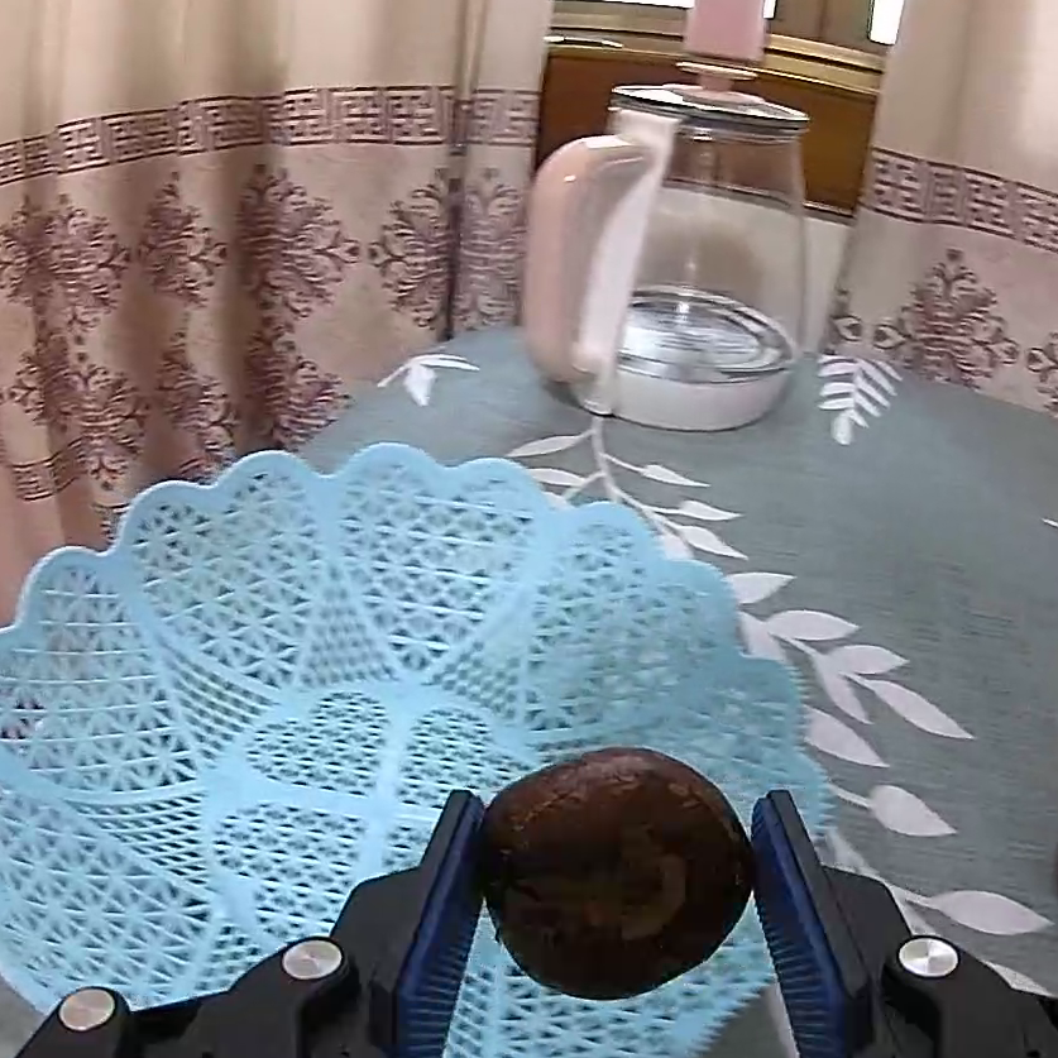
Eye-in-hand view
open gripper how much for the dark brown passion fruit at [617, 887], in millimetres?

39 millimetres

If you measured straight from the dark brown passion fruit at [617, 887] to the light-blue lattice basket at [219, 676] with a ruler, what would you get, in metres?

0.169 metres

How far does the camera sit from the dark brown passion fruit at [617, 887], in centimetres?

10.6 centimetres

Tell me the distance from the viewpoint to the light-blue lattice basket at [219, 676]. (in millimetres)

220 millimetres

